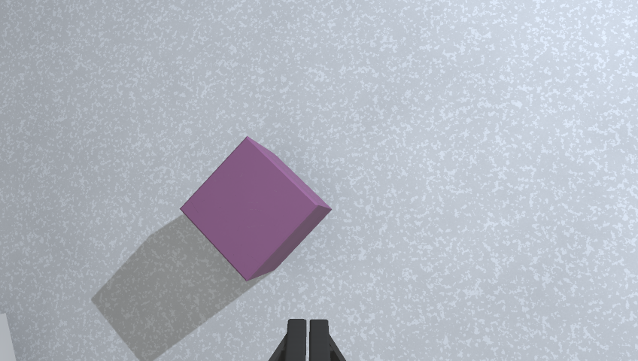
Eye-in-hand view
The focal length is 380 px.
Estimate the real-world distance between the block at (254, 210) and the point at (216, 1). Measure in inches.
6.4 inches.
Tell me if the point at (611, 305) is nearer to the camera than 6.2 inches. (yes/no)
No.
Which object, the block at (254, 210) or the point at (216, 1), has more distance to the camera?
The point at (216, 1).
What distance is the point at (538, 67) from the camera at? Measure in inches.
8.7 inches.
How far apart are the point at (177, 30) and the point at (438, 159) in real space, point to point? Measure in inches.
7.7 inches.
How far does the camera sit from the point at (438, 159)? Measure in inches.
8.8 inches.
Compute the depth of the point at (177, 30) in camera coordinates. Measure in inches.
10.4 inches.
